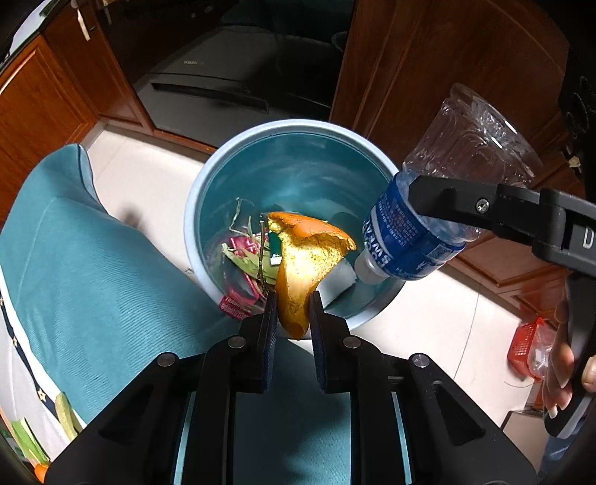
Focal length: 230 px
<question>Find the distance between the blue bin located at <224, 164> and the camera. (Unit: cm) Round it. Leave out the unit.</question>
<answer>23</answer>
<question>For this image, is the surface at <211, 214> less than 40 centimetres away from the camera? Yes or no?</question>
<answer>Yes.</answer>
<question>Give the depth of the orange peel located at <306, 261> relative to the camera. (Unit: cm) Round it. Leave out the unit.</question>
<answer>13</answer>
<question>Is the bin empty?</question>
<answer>No, there are some scraps inside it.</answer>
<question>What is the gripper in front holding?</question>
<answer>It is holding a piece of something orange and shiny gold, which looks like a peel.</answer>
<question>At what distance from the camera does the surface at <212, 254> appear? (Unit: cm) Round it. Leave out the unit.</question>
<answer>24</answer>
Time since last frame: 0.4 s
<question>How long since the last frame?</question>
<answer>0.4 s</answer>
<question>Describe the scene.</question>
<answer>Two black grippers are held over a round blue bin on a pale tiled floor, one with an orange and gold piece and the other with a clear plastic bottle. The bin has some scraps inside, and brown wooden cabinets stand behind it. A blue-green cloth surface fills much of the lower left.</answer>
